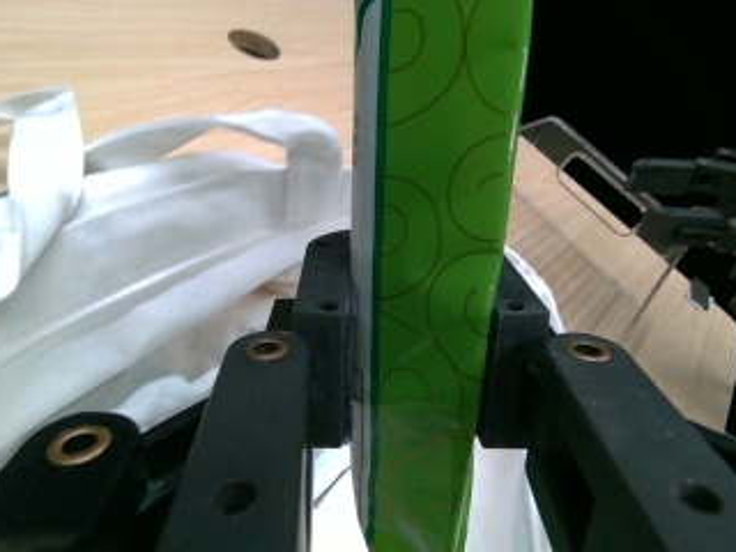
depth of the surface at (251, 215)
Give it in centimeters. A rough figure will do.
Approx. 21 centimeters

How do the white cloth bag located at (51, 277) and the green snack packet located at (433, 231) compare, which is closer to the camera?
The green snack packet

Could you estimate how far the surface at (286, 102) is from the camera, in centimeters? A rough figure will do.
Approx. 42 centimeters

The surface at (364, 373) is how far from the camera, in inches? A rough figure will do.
Approx. 3 inches

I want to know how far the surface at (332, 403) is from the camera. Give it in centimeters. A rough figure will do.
Approx. 9 centimeters

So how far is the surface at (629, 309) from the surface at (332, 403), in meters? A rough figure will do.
Approx. 0.43 meters

